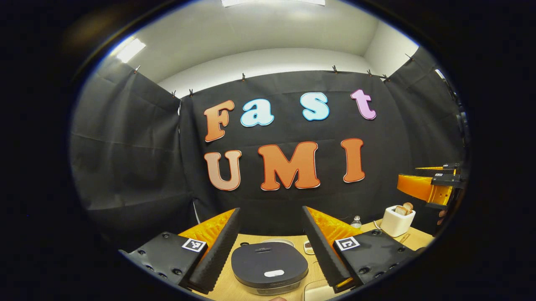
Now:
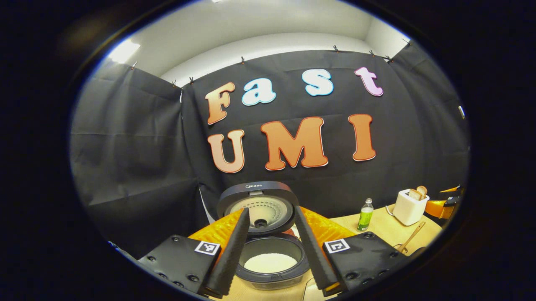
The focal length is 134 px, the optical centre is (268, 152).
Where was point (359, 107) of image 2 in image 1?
[352, 131]
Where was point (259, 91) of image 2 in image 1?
[258, 113]
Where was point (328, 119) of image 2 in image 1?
[322, 144]
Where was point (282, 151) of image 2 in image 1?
[277, 173]
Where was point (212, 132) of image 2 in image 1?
[209, 149]
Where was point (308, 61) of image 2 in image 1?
[307, 83]
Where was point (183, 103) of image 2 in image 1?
[181, 115]
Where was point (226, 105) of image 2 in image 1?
[224, 124]
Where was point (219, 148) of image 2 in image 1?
[216, 166]
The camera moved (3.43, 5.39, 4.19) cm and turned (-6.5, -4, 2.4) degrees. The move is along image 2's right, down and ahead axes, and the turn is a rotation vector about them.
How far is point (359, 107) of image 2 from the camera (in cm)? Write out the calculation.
Match in image 1: (352, 131)
Lens distortion: too large to triangulate
Depth ≈ 61.7 cm
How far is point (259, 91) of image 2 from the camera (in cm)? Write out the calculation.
Match in image 1: (258, 113)
Lens distortion: too large to triangulate
Depth ≈ 81.4 cm
